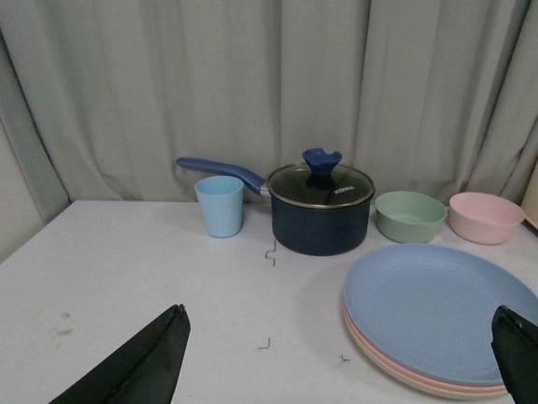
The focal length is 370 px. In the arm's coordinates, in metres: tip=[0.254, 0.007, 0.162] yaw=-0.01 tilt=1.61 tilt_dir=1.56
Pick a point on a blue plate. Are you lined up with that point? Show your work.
Blue plate: at (422, 301)
Going straight down, the gripper lands: below the picture
Error right in the picture ~ 0.158 m
Error up in the picture ~ 0.296 m
Picture right, in the arm's axes = (cos(yaw), sin(yaw)) = (cos(-0.01), sin(-0.01)) = (1.000, -0.010)
Picture up, in the arm's axes = (-sin(yaw), cos(yaw)) = (0.010, 1.000)
Move = error right * picture right + error up * picture up = 0.158 * (1.000, -0.010) + 0.296 * (0.010, 1.000) = (0.161, 0.294) m
Goal = tip + move = (0.254, 0.007) + (0.161, 0.294) = (0.415, 0.301) m
Distance to move = sqrt(0.161**2 + 0.294**2) = 0.335 m
Lined up (within 0.02 m)? 0.335 >= 0.02, so no
